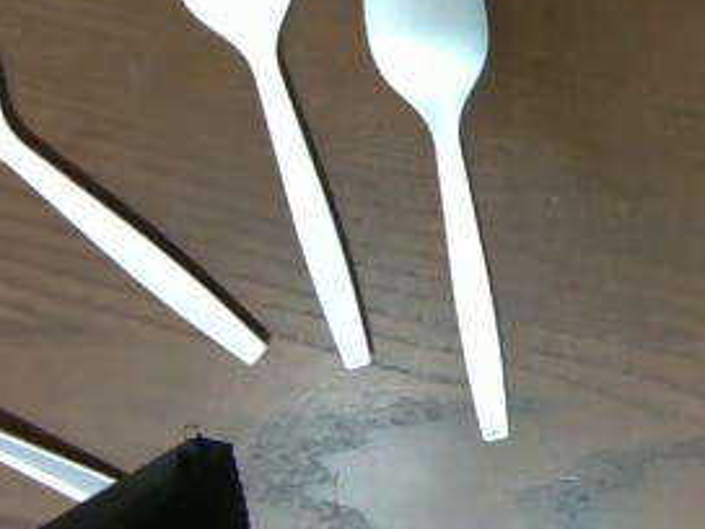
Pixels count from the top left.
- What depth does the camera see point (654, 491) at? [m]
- 0.272 m
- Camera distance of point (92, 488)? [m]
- 0.297 m
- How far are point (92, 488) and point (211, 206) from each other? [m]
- 0.097 m
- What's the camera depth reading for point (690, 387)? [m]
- 0.265 m
